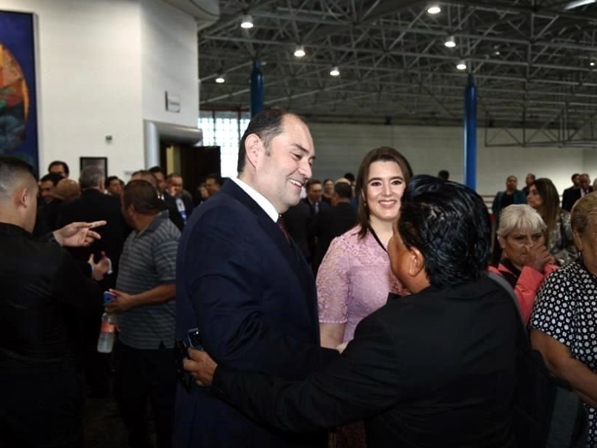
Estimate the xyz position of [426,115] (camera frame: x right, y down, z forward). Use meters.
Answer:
(6.67, -5.65, 32.26)

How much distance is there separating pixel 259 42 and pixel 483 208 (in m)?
16.0

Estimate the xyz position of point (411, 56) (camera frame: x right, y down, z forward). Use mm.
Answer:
(3950, -5860, 21719)

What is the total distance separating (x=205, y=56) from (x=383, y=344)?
18982mm

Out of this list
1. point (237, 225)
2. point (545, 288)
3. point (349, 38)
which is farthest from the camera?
point (349, 38)

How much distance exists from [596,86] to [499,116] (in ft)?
24.8

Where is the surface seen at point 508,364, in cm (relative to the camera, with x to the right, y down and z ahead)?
(51, 34, 151)

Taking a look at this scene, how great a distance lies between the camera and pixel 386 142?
3137 cm

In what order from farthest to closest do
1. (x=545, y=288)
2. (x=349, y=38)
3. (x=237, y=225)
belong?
1. (x=349, y=38)
2. (x=545, y=288)
3. (x=237, y=225)

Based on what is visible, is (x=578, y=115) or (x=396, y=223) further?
(x=578, y=115)

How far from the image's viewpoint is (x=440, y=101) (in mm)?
25983

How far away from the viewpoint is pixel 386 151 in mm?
2981

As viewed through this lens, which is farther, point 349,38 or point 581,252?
point 349,38

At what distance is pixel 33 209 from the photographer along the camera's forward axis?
2689 millimetres

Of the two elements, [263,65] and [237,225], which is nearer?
[237,225]

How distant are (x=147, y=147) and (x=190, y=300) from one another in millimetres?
7955

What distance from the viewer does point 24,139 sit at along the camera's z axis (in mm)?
8676

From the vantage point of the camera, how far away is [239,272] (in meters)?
1.73

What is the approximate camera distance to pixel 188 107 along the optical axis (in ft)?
36.9

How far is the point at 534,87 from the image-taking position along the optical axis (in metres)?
25.9

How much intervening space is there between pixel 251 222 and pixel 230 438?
642 millimetres

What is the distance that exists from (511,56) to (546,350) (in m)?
21.3

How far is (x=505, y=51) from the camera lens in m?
21.2
